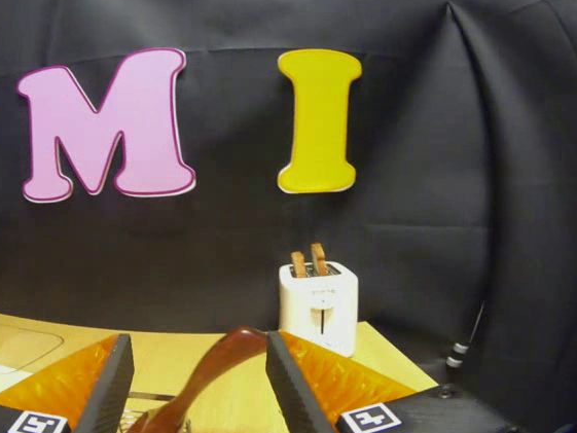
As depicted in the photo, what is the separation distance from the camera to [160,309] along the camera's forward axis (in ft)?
2.086

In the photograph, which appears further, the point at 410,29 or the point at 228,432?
the point at 410,29

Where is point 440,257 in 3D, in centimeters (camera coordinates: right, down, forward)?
(31.5, 9.5, 61.7)

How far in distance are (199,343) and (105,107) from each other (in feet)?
1.824

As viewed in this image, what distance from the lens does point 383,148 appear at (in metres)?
0.603

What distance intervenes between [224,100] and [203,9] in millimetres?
231

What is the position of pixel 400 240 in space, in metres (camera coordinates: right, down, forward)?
(0.225, 0.054, 0.627)

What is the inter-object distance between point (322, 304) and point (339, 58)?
0.477 metres

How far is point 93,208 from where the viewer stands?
0.543m

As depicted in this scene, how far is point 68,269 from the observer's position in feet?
1.878

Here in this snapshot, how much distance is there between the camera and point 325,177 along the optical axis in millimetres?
610

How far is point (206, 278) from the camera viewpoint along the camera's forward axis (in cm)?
63.0

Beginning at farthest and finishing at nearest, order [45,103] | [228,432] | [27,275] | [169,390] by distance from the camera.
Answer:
[27,275] > [45,103] > [169,390] > [228,432]

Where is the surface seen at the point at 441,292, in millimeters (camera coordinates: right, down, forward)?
(331, 178, 624)

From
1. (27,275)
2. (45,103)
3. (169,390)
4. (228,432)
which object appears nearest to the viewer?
(228,432)

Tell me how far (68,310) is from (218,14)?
80.1 cm

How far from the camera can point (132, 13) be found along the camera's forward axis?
49.4cm

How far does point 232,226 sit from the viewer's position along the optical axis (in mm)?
609

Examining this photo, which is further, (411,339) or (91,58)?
(411,339)

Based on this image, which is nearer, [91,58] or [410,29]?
[91,58]

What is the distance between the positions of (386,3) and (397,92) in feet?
0.777

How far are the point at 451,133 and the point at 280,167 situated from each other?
35.9cm

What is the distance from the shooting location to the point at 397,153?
0.602 metres
